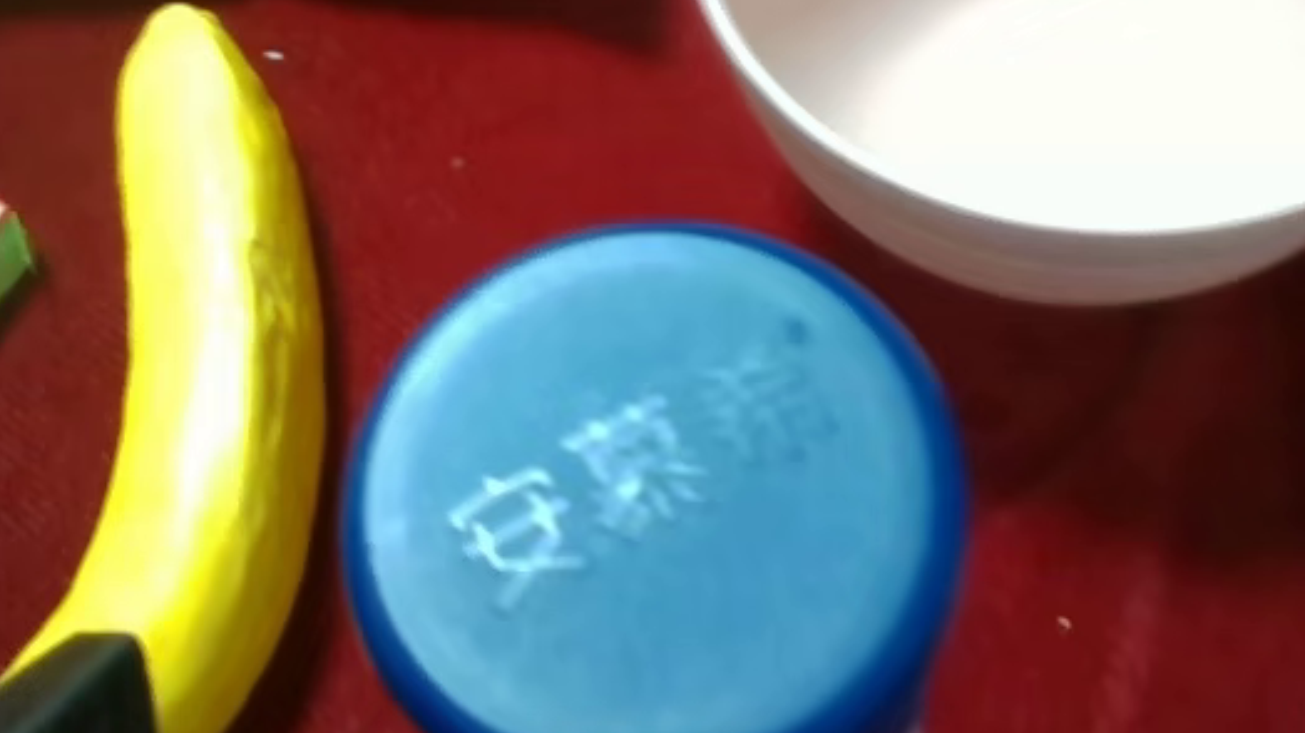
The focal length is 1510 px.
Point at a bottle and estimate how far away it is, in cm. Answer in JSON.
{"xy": [657, 490], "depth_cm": 11.2}
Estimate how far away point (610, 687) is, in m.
0.10
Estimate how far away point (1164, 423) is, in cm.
29.1
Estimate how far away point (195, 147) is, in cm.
30.6
